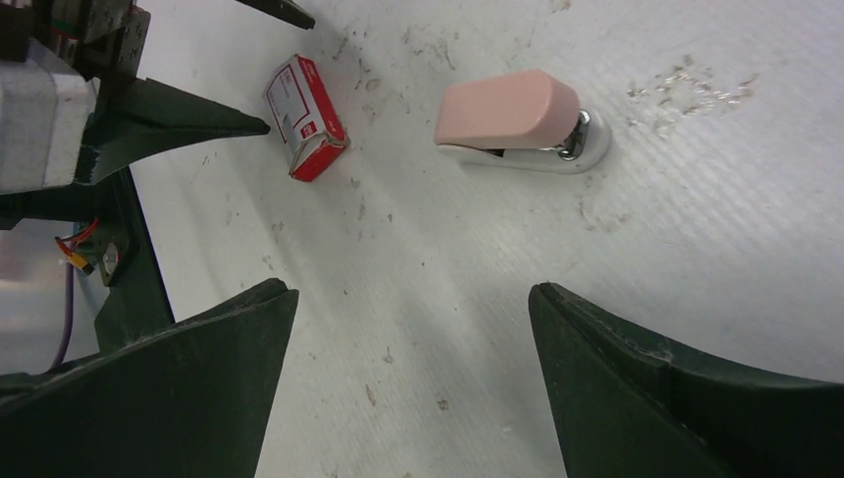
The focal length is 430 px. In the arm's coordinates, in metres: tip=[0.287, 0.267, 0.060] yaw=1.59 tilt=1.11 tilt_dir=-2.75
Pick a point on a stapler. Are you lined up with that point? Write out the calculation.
Stapler: pixel (514, 123)
Where the gripper would land if lowered straight down: (480, 290)
Gap right in the picture ~ 0.036 m
Gap up in the picture ~ 0.053 m
Picture right, in the arm's axes = (cos(yaw), sin(yaw)) = (cos(1.59), sin(1.59)) = (-0.019, 1.000)
Picture up, in the arm's axes = (-sin(yaw), cos(yaw)) = (-1.000, -0.019)
Move = gap right * picture right + gap up * picture up = 0.036 * (-0.019, 1.000) + 0.053 * (-1.000, -0.019) = (-0.054, 0.035) m
New position = tip + move = (0.287, 0.267) + (-0.054, 0.035) = (0.233, 0.302) m
Length of the move = sqrt((-0.054)**2 + 0.035**2) = 0.064 m
Lined up (within 0.02 m)? 0.064 >= 0.02, so no
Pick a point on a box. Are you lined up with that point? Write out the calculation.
Box: pixel (309, 124)
Where the gripper would land if lowered straight down: (480, 290)
Gap right in the picture ~ -0.094 m
Gap up in the picture ~ 0.090 m
Picture right, in the arm's axes = (cos(yaw), sin(yaw)) = (cos(1.59), sin(1.59)) = (-0.019, 1.000)
Picture up, in the arm's axes = (-sin(yaw), cos(yaw)) = (-1.000, -0.019)
Move = gap right * picture right + gap up * picture up = -0.094 * (-0.019, 1.000) + 0.090 * (-1.000, -0.019) = (-0.088, -0.096) m
New position = tip + move = (0.287, 0.267) + (-0.088, -0.096) = (0.199, 0.171) m
Length of the move = sqrt((-0.088)**2 + (-0.096)**2) = 0.130 m
Lined up (within 0.02 m)? 0.130 >= 0.02, so no
